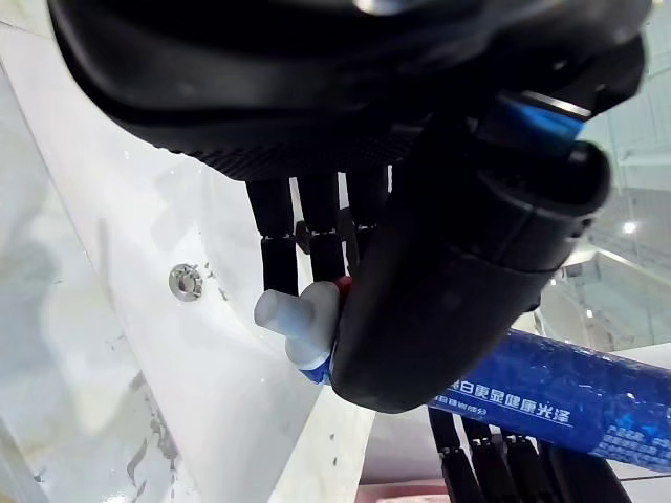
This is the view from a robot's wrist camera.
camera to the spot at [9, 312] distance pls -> Looks like 18 centimetres.
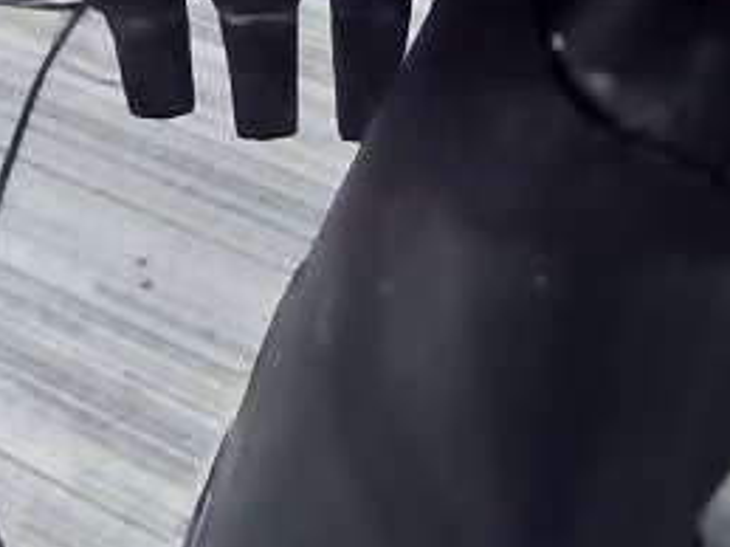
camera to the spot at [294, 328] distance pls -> Looks like 9 centimetres.
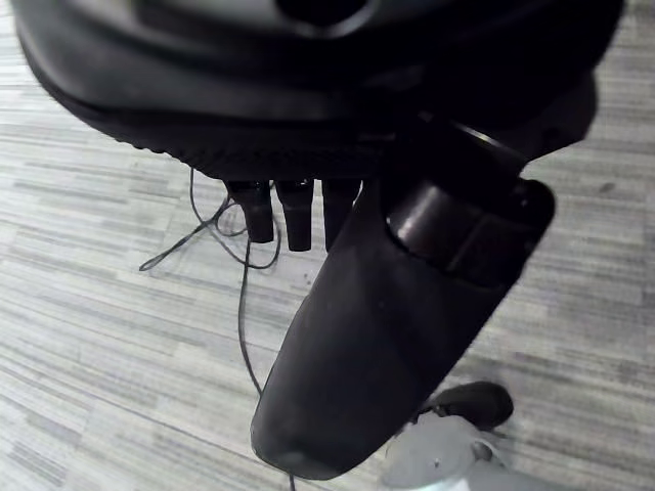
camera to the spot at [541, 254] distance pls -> Looks like 55 centimetres.
